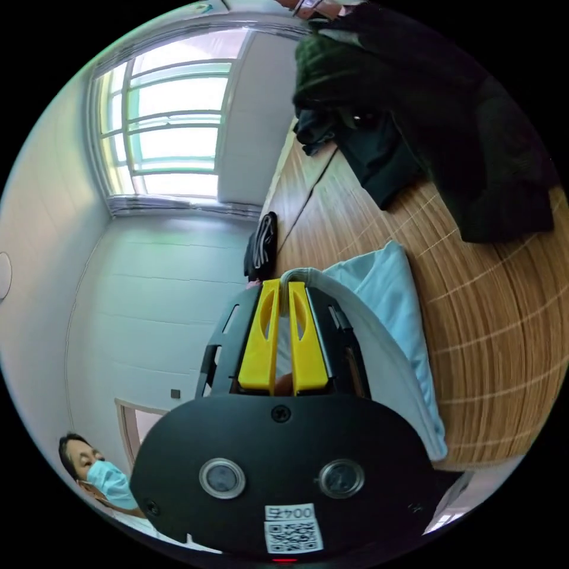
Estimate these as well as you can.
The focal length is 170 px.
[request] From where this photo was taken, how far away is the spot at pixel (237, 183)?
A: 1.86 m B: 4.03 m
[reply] A
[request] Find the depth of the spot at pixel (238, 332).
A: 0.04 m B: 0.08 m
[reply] B
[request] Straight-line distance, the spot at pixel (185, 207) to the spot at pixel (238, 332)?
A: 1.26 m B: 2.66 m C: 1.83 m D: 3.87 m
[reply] B
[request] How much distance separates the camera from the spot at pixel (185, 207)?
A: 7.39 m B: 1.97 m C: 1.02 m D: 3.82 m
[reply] B
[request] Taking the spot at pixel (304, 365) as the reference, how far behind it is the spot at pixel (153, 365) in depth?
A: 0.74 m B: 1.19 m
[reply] B
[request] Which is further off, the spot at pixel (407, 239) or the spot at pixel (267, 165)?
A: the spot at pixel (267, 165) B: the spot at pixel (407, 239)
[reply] A
